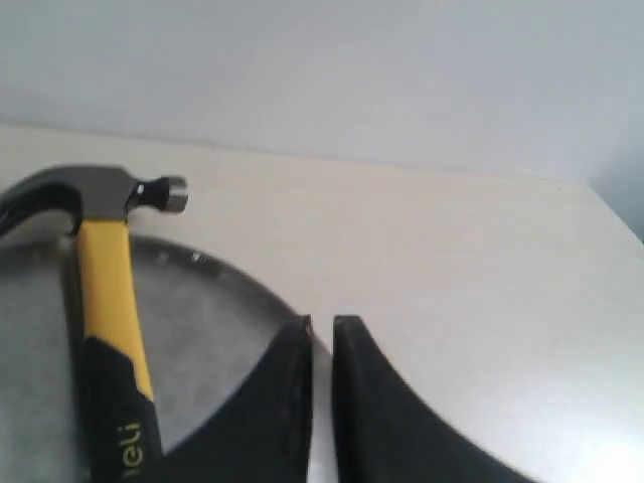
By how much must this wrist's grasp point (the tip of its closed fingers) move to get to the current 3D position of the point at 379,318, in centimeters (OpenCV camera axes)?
(4.3, 4.2, 24.9)

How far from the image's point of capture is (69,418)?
230mm

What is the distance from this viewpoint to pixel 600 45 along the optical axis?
478 millimetres

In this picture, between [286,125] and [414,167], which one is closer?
[286,125]

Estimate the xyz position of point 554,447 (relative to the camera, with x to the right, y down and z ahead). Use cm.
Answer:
(17.0, 16.5, 36.2)

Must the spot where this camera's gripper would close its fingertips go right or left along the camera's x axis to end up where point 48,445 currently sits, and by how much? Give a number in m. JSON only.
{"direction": "left", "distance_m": 0.121}

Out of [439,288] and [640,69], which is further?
[640,69]

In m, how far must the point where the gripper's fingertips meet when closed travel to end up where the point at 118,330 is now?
0.15

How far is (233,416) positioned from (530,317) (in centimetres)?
44.0

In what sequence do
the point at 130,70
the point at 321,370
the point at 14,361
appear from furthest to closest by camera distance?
the point at 130,70
the point at 14,361
the point at 321,370

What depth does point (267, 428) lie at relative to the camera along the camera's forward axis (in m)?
0.07

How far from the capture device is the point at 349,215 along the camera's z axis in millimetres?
435

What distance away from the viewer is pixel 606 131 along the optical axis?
621 mm

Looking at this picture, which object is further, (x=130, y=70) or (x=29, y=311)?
(x=130, y=70)

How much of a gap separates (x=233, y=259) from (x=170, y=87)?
13.1 cm

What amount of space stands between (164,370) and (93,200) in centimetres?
10.0

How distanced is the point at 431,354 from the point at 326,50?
9.44 inches

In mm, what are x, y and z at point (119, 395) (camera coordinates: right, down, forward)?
(-88, 78, 220)

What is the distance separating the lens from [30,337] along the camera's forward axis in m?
0.24

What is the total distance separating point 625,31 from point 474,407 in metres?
0.38

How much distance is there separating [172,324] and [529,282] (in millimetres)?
365

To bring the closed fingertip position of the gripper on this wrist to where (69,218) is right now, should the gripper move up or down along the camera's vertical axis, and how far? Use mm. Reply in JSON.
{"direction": "up", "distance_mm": 32}

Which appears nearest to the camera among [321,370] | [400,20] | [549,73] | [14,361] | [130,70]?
[321,370]

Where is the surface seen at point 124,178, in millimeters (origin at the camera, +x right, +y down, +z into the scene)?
(-115, -24, 294)

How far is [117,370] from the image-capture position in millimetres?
226

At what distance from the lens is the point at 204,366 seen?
275mm

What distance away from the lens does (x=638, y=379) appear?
469 millimetres
